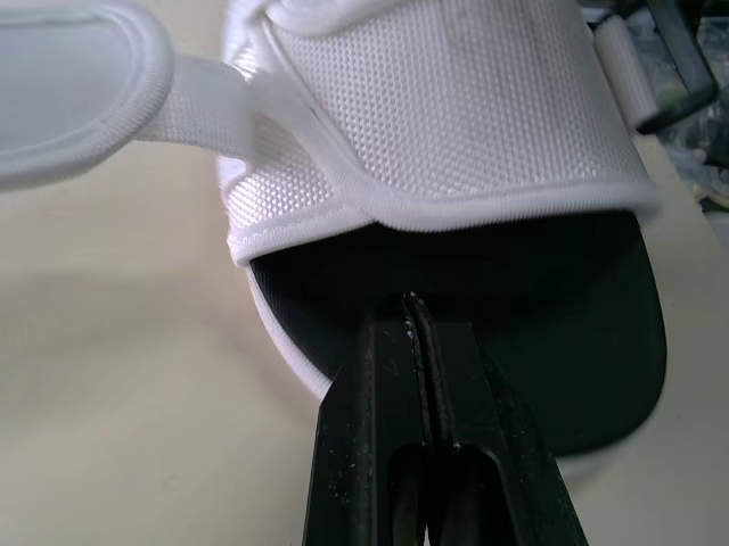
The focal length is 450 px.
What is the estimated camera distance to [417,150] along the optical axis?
87mm

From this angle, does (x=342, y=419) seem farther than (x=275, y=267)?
No

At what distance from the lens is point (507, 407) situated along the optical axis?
64mm

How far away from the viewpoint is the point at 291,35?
0.318 ft

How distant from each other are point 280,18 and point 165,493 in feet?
0.35

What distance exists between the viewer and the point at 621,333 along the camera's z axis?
0.10m

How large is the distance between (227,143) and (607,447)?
0.325ft

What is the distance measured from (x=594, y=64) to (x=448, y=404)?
0.260ft

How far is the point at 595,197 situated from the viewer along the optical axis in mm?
85

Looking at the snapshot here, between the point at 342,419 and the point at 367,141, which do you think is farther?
the point at 367,141

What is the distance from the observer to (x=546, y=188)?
83 millimetres

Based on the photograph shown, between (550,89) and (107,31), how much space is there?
0.09 metres

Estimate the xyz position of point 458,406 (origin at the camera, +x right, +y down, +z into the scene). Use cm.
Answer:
(1.2, 1.8, 6.0)

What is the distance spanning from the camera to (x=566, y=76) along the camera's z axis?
0.292 ft

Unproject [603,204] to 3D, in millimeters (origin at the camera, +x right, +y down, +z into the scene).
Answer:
(45, -13, 86)

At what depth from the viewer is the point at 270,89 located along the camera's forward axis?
95 mm

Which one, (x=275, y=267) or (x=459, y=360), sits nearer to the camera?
(x=459, y=360)

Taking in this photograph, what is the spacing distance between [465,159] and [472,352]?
1.48 inches

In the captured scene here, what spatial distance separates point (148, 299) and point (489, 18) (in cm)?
10.4

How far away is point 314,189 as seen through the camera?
3.67 inches

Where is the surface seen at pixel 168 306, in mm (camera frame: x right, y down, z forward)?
(-52, 9, 117)
